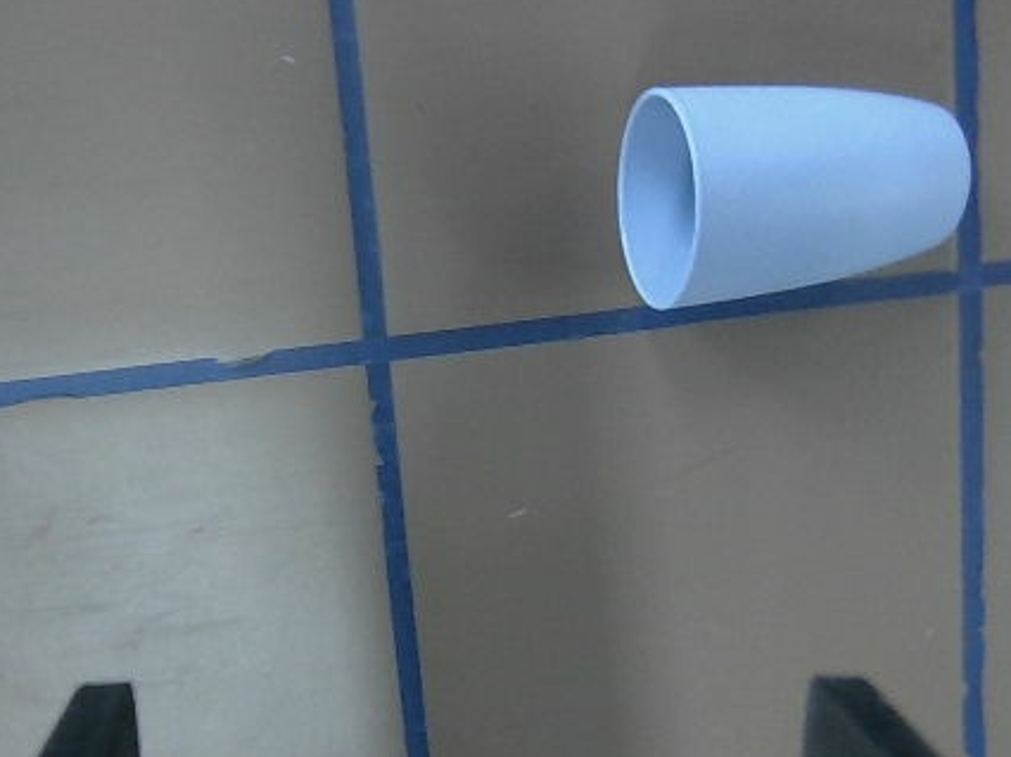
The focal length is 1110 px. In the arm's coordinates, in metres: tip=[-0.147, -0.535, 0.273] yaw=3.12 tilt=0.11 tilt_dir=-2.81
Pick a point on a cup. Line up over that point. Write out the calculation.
Cup: at (758, 191)
Going straight down, the gripper lands at: (358, 415)
Error right in the image ≈ 0.131 m
Error up in the image ≈ 0.082 m
Image right, in the arm's axes = (cos(yaw), sin(yaw)) = (cos(3.12), sin(3.12)) = (-1.000, 0.022)
Image up, in the arm's axes = (-sin(yaw), cos(yaw)) = (-0.022, -1.000)
Move = error right * image right + error up * image up = 0.131 * (-1.000, 0.022) + 0.082 * (-0.022, -1.000) = (-0.133, -0.079) m
Goal = tip + move = (-0.147, -0.535) + (-0.133, -0.079) = (-0.280, -0.614) m
Distance to move = sqrt((-0.133)^2 + (-0.079)^2) = 0.155 m
Lined up to begin with (within 0.02 m)? 0.155 >= 0.02, so no
